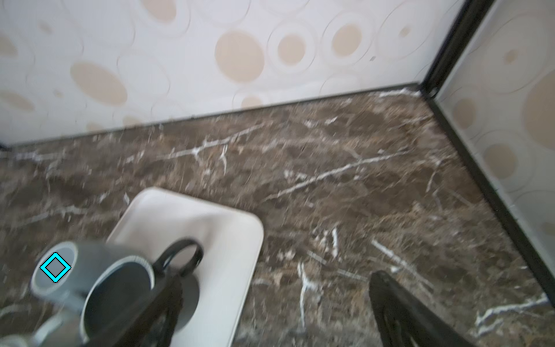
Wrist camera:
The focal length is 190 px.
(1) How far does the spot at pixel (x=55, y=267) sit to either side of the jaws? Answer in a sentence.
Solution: Centering the tool tip on the spot at pixel (x=55, y=267) calls for a sideways translation of 25.8 cm to the left.
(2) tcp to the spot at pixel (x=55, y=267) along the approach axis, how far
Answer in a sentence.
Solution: To be level with the spot at pixel (x=55, y=267), the gripper must still advance 9.6 cm.
